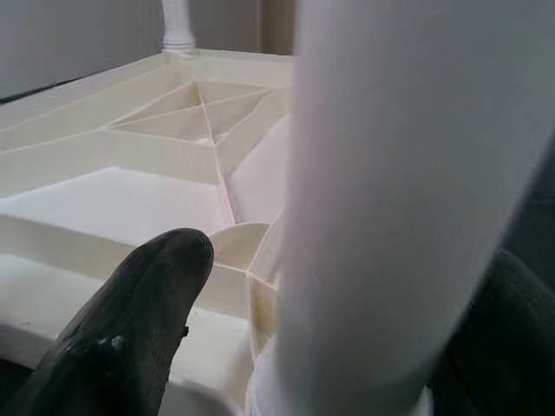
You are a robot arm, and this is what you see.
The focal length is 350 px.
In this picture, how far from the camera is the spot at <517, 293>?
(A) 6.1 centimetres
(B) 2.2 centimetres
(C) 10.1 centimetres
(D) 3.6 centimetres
(A) 6.1 centimetres
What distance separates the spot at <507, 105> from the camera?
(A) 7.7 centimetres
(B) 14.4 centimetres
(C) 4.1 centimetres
(C) 4.1 centimetres
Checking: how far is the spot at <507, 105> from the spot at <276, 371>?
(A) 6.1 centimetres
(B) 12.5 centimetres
(A) 6.1 centimetres
